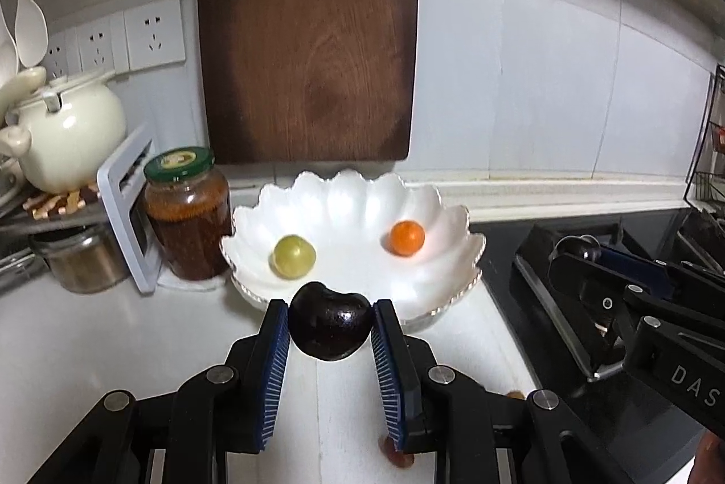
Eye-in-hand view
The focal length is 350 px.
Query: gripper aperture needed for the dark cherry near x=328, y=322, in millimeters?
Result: 28 millimetres or so.
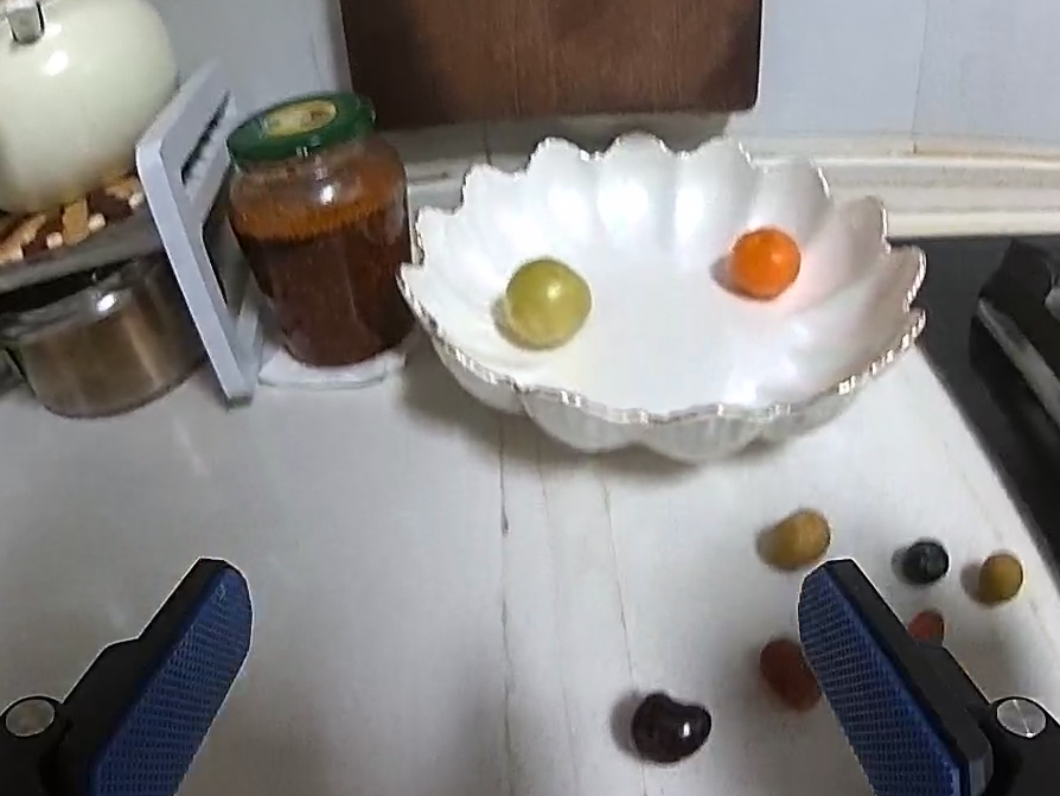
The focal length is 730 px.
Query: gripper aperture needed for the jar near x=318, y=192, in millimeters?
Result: 94 millimetres or so.
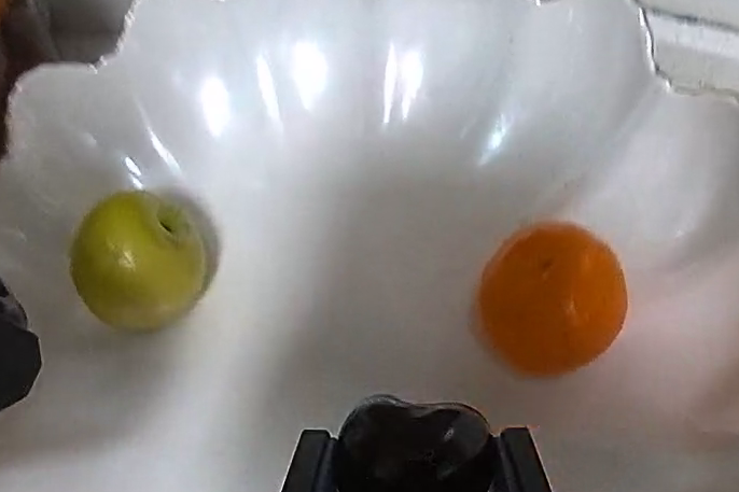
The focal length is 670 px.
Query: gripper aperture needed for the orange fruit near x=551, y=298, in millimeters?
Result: 46 millimetres or so.
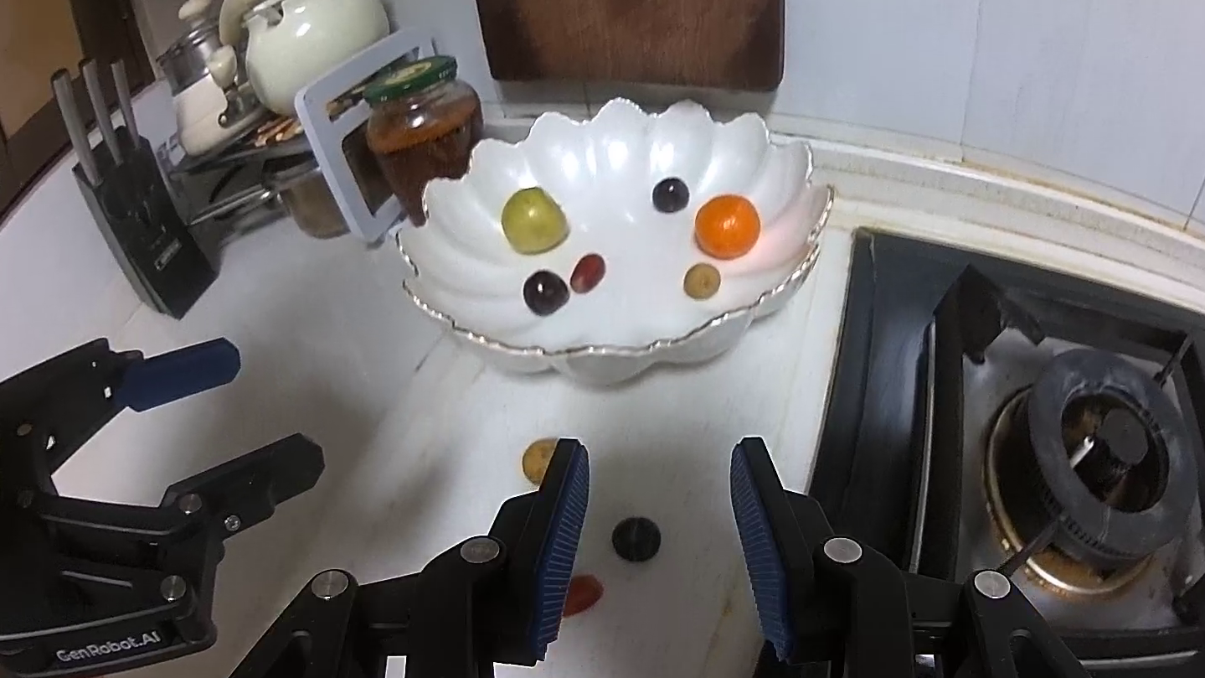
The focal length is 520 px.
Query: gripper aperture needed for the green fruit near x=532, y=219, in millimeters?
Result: 46 millimetres or so.
